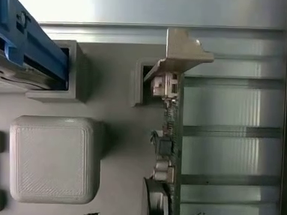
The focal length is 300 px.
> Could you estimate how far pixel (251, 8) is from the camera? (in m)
0.247m
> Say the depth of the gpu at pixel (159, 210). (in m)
0.158m
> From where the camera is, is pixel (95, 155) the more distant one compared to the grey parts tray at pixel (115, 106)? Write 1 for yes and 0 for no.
0
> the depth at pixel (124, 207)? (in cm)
23.2cm
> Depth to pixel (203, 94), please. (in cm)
24.3cm
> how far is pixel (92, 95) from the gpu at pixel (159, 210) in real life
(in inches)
4.4in
